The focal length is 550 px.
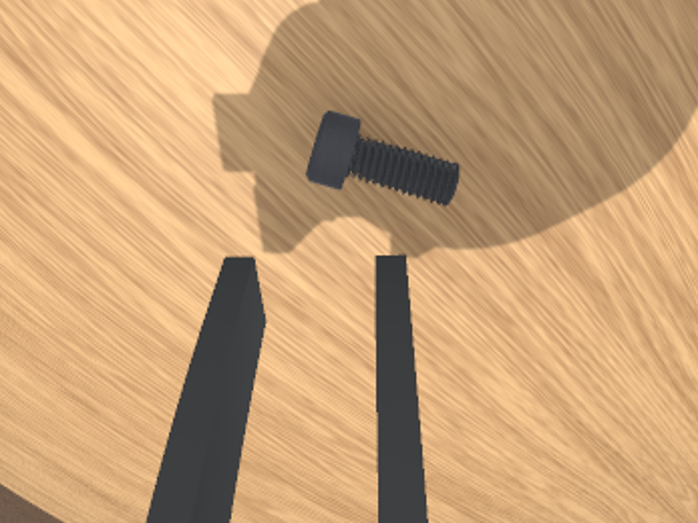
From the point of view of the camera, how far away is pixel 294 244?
0.17m

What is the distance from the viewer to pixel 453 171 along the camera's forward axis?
0.442ft

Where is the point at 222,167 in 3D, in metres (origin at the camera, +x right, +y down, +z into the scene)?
(-0.036, -0.026, 0.153)

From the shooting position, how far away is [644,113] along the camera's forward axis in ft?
0.42

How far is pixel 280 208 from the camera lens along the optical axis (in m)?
0.16

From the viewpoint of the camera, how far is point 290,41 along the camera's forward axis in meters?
0.13

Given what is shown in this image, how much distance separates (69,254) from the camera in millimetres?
181

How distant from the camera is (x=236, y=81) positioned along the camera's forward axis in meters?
0.14

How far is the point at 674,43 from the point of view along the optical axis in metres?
0.12

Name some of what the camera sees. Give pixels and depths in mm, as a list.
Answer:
- bolt (377, 161): 132 mm
